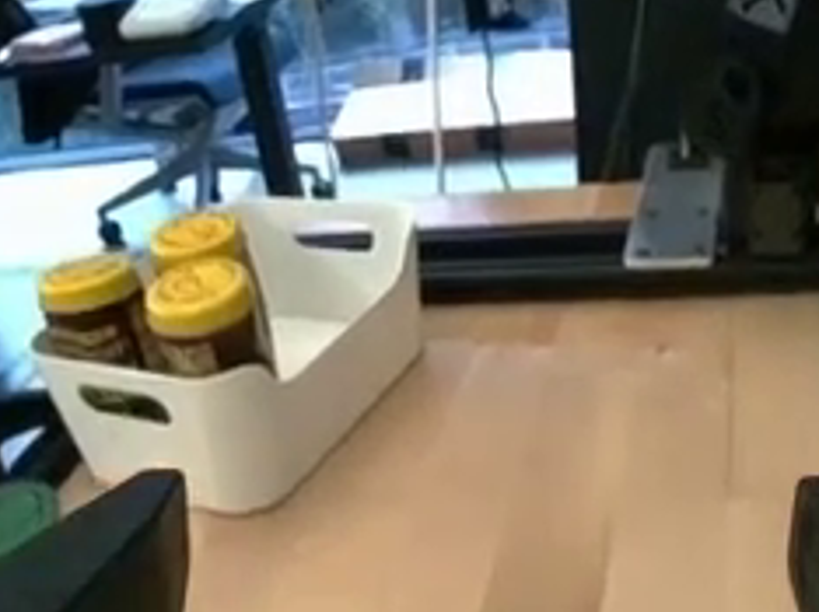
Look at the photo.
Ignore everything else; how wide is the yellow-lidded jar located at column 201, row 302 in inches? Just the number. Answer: 2.0
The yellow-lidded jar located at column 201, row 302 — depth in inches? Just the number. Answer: 19.9
